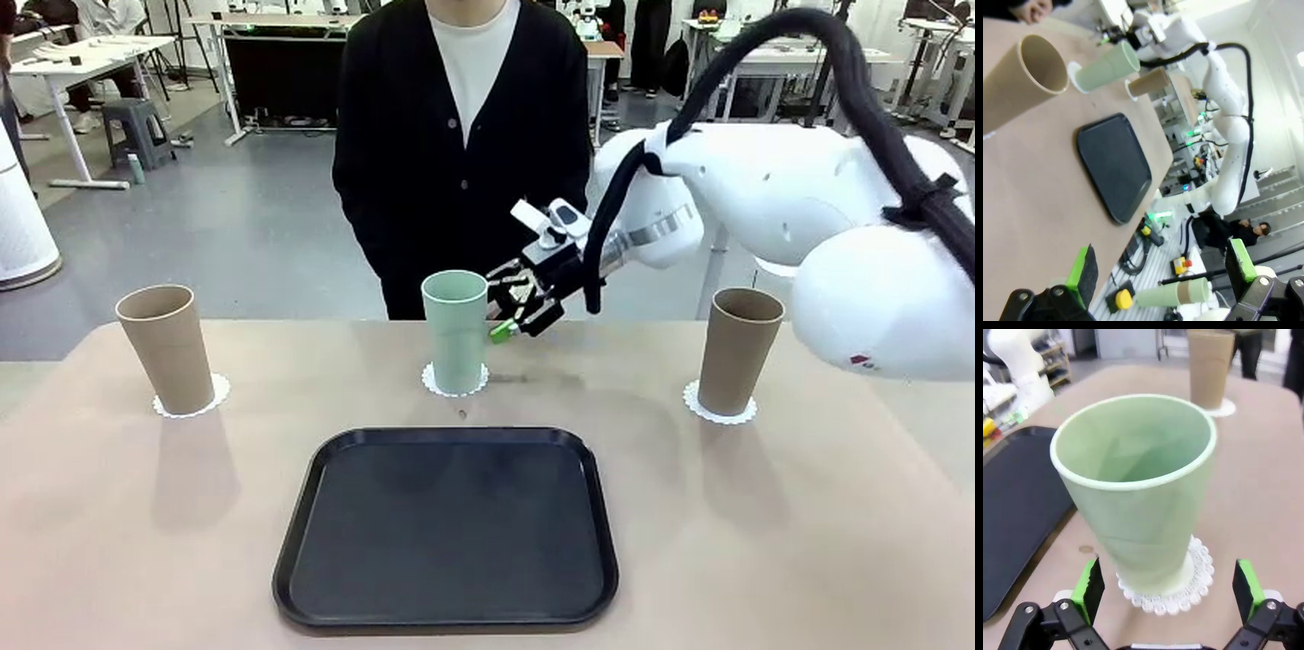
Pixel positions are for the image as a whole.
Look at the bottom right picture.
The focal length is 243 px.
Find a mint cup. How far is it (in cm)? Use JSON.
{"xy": [1135, 489], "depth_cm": 9.6}
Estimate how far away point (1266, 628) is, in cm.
7.5
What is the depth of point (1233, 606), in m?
0.209
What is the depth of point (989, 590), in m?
0.214
